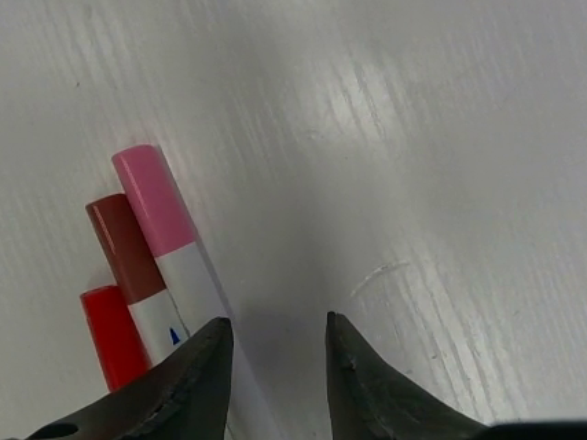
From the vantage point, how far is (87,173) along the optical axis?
157mm

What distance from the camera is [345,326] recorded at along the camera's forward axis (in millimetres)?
130

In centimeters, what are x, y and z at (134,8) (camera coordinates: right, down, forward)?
(-4.3, -5.7, 15.1)

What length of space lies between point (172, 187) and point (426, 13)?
83mm

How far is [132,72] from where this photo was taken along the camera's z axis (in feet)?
0.502

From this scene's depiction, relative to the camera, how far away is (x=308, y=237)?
6.08 inches

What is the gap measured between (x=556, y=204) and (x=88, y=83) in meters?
0.134

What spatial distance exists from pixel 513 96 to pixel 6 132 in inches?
5.59

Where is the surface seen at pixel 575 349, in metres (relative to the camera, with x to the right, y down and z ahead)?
(0.081, 0.038, 0.153)

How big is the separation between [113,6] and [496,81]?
0.348ft

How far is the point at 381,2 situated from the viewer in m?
0.148

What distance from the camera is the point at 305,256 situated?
15.5cm

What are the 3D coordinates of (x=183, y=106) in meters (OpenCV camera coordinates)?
(-0.030, -0.031, 0.153)

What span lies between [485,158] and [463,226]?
0.019 metres

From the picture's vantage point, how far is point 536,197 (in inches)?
5.90

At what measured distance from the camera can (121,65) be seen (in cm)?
15.3

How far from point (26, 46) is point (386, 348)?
133 mm

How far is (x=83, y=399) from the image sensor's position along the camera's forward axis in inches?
6.43
